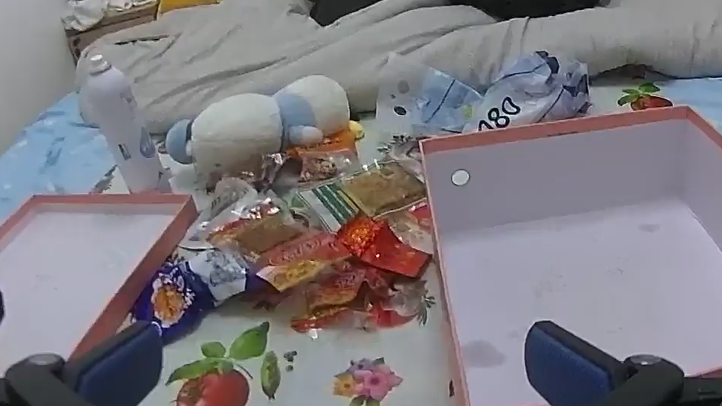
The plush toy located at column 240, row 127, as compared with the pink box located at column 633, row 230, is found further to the left in the image.
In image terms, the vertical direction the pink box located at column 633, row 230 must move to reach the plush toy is up.
